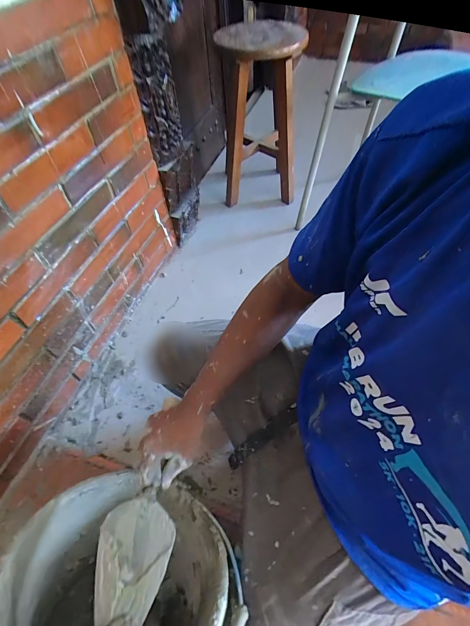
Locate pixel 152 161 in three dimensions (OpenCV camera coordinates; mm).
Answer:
(-220, -406, 842)

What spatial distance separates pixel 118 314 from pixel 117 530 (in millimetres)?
580

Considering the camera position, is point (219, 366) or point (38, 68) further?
point (38, 68)

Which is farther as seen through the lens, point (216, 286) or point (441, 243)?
point (216, 286)

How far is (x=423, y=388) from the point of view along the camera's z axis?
23.6 cm

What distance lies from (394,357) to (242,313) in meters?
0.244

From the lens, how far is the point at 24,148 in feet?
1.704

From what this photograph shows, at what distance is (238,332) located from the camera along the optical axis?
0.461 meters

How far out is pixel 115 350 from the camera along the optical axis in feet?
2.903

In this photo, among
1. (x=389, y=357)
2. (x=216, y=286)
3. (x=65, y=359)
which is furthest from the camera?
(x=216, y=286)

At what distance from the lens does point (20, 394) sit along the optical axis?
0.648 m

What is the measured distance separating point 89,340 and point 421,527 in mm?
750

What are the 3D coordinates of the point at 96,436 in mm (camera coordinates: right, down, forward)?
(-333, 296, 755)

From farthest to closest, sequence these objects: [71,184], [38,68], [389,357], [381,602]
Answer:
[71,184] > [38,68] > [381,602] > [389,357]

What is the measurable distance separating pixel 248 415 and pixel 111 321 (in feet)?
1.664

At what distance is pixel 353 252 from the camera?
0.294 metres

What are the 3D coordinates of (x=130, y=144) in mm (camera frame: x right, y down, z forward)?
(-248, -400, 749)

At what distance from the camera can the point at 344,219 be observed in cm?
30.3

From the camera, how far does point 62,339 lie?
71.3 cm

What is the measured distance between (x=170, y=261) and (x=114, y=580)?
83.0 centimetres

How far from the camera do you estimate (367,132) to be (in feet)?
3.758

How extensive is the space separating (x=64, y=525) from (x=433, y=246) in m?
0.618

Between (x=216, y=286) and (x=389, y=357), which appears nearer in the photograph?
(x=389, y=357)
